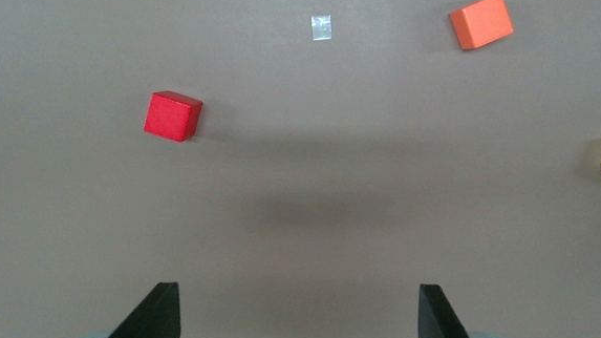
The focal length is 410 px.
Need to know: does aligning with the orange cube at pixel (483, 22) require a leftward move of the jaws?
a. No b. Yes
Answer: a.
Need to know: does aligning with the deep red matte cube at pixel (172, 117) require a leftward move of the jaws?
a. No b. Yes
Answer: b.
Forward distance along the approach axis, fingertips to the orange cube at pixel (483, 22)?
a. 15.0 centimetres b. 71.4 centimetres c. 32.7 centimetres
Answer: c.
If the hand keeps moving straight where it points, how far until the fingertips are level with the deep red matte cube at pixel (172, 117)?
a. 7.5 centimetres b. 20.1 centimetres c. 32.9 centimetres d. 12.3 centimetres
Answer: c.
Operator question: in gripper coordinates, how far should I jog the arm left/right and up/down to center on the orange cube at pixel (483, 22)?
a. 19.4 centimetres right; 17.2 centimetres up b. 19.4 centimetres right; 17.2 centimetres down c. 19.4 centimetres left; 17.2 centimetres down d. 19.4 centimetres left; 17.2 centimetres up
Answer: a.
